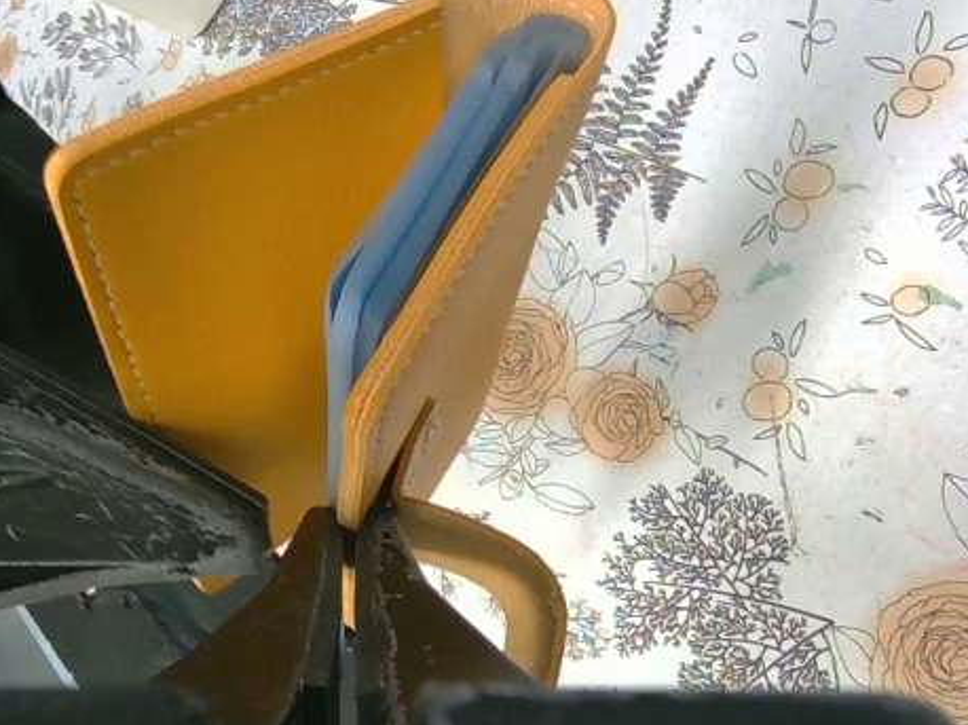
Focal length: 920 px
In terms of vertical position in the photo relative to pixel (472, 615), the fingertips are further up.
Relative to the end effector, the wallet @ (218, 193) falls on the left.
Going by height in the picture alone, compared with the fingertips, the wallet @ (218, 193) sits higher.
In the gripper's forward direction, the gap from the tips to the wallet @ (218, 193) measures 1.9 centimetres.
